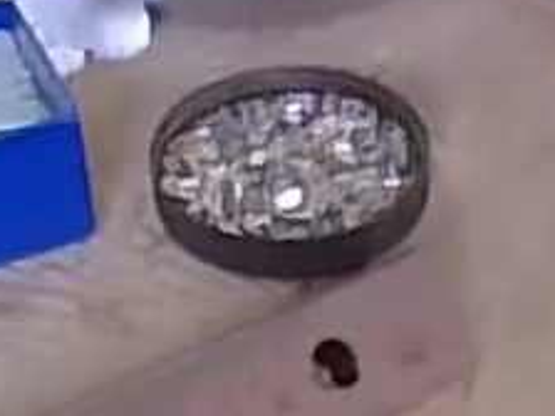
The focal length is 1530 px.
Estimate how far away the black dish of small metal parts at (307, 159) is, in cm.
48.2
